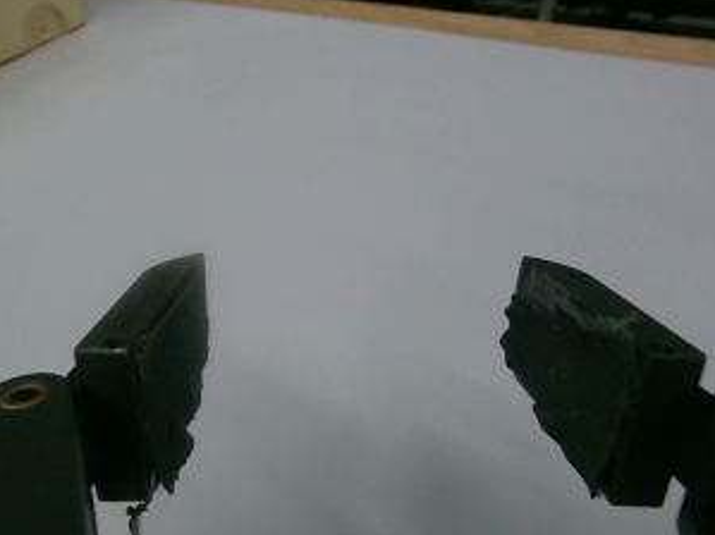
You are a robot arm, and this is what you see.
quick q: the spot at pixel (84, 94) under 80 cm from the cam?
Yep
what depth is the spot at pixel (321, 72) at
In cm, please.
It's roughly 38.7 cm from the lens.
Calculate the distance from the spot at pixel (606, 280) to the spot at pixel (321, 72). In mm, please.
It's about 252 mm.
